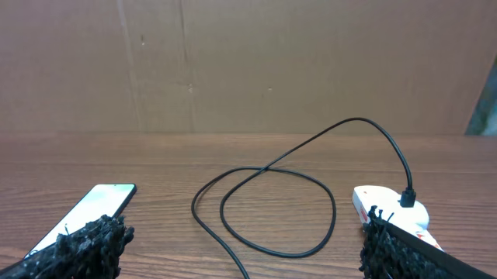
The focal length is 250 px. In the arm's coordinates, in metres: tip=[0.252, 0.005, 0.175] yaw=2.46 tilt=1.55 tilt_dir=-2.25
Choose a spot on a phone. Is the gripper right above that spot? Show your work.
Phone: at (106, 200)
Spot straight below the gripper: below the image
Offset right in the image ~ -0.228 m
Offset up in the image ~ 0.245 m
Image right, in the arm's axes = (cos(yaw), sin(yaw)) = (cos(2.46), sin(2.46)) = (-0.777, 0.630)
Image up, in the arm's axes = (-sin(yaw), cos(yaw)) = (-0.630, -0.777)
Move = offset right * image right + offset up * image up = -0.228 * (-0.777, 0.630) + 0.245 * (-0.630, -0.777) = (0.023, -0.334) m
New position = tip + move = (0.252, 0.005) + (0.023, -0.334) = (0.275, -0.329) m
Distance to move = sqrt(0.023**2 + (-0.334)**2) = 0.335 m
Lined up (within 0.02 m)? 0.335 >= 0.02, so no
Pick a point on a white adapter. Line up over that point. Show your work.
White adapter: at (409, 218)
Spot straight below the gripper: below the image
Offset right in the image ~ 0.182 m
Offset up in the image ~ 0.148 m
Image right, in the arm's axes = (cos(yaw), sin(yaw)) = (cos(2.46), sin(2.46)) = (-0.777, 0.630)
Image up, in the arm's axes = (-sin(yaw), cos(yaw)) = (-0.630, -0.777)
Move = offset right * image right + offset up * image up = 0.182 * (-0.777, 0.630) + 0.148 * (-0.630, -0.777) = (-0.235, 0.000) m
New position = tip + move = (0.252, 0.005) + (-0.235, 0.000) = (0.017, 0.005) m
Distance to move = sqrt((-0.235)**2 + 0.000**2) = 0.235 m
Lined up already (within 0.02 m)? 0.235 >= 0.02, so no
